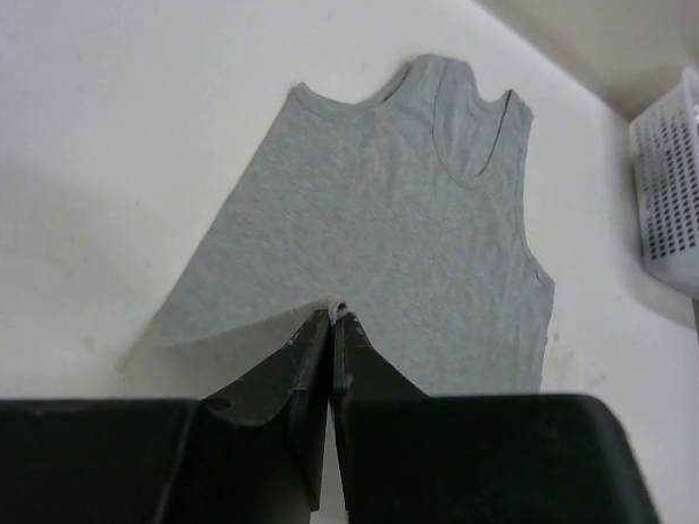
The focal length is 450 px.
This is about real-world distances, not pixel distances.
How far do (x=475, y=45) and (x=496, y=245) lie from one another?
0.248 metres

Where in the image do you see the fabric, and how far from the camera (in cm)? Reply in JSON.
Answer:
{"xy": [367, 208], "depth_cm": 39.3}

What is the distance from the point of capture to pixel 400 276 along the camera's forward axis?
39.5cm

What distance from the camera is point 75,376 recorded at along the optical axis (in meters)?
0.254

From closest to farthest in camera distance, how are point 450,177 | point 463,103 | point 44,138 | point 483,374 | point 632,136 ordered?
point 44,138 → point 483,374 → point 450,177 → point 463,103 → point 632,136

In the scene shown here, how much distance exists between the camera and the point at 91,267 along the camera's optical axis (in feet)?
0.891

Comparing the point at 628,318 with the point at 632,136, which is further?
the point at 632,136

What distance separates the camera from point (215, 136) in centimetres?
33.4

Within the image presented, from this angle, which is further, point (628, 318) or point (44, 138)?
point (628, 318)

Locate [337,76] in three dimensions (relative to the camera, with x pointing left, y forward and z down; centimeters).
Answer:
(1.1, 41.0, -16.8)

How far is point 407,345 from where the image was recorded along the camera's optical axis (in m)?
0.382

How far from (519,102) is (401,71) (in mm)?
184

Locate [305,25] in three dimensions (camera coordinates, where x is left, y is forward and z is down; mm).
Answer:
(40, 403, -211)

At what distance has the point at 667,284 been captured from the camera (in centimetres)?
65.7

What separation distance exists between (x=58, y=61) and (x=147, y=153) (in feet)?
0.253

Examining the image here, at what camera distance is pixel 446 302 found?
41.6cm

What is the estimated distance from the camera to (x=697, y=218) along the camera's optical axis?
1.992 ft

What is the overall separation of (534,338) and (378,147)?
256 millimetres
